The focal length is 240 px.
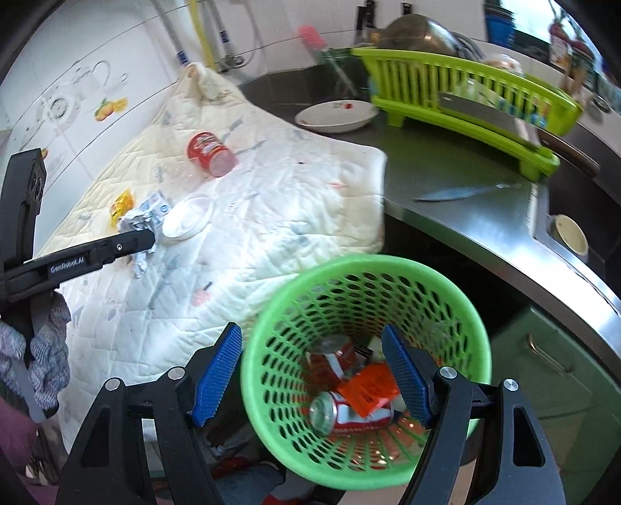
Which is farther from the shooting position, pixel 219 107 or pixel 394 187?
pixel 219 107

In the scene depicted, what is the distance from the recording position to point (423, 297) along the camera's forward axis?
0.926ft

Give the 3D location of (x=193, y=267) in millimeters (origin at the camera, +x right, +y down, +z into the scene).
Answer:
(-157, 3, 294)

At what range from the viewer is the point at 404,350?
0.09 m

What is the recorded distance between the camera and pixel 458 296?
0.766 ft

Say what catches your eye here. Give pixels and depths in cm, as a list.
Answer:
- green basket (365, 375): 29.3 cm

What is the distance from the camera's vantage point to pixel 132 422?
0.175ft

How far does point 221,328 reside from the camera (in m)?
0.28

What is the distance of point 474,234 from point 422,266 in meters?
0.08

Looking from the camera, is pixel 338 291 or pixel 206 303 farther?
pixel 338 291

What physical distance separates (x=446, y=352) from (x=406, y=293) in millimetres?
101

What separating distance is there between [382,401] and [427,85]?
504 mm

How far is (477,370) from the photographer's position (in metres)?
0.19

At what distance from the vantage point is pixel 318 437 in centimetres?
26.0

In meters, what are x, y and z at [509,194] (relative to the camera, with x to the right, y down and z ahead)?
(0.310, -0.109, 0.260)

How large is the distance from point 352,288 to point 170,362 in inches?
10.35

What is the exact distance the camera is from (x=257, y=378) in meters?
0.24

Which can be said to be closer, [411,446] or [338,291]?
[411,446]
